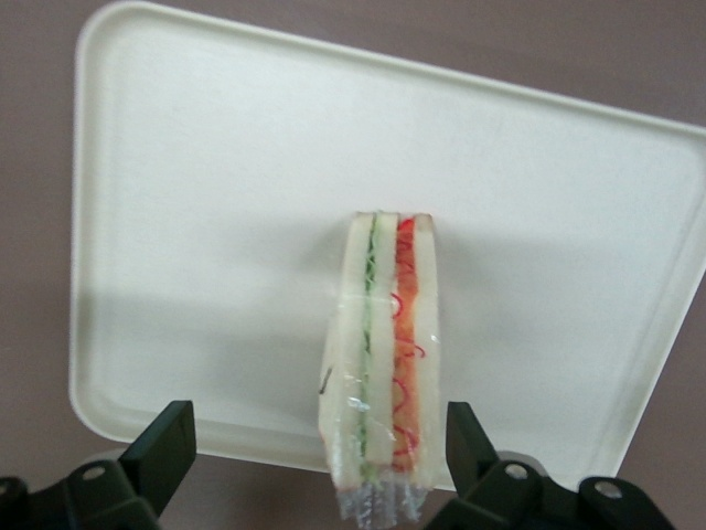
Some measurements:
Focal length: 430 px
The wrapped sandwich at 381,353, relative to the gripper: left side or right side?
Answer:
right
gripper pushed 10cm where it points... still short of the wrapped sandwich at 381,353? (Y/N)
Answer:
N
